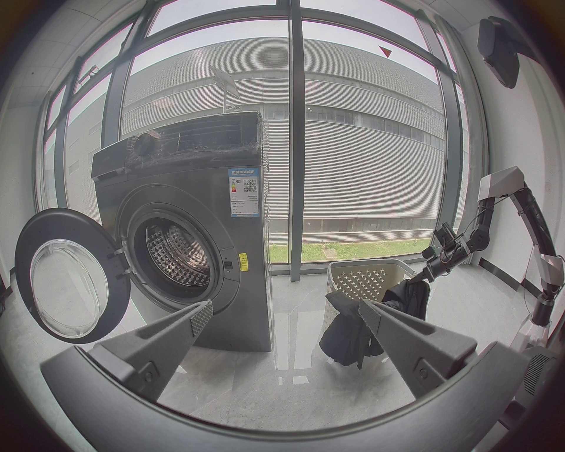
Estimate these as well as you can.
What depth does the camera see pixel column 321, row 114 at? 783 millimeters, roughly.
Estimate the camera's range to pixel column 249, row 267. Maybe 393 millimeters.
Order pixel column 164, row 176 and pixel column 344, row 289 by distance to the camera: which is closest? Pixel column 164, row 176, by the look of it.
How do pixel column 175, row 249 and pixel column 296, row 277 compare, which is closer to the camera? That's pixel column 175, row 249.
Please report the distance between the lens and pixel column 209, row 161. Its depth is about 302 millimeters.
